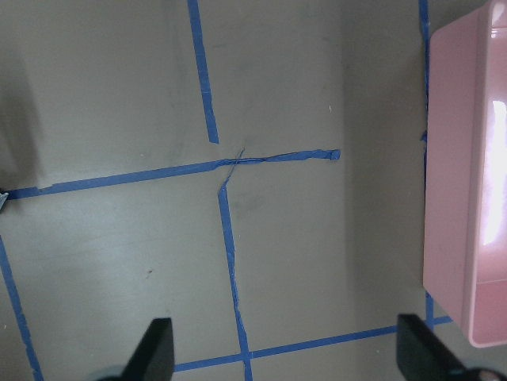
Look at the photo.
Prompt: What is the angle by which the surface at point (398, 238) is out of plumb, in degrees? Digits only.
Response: 90

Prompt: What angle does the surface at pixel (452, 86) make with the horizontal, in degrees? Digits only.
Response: 87

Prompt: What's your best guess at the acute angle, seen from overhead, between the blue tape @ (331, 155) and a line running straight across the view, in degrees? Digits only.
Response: 6

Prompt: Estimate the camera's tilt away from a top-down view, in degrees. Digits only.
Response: 13

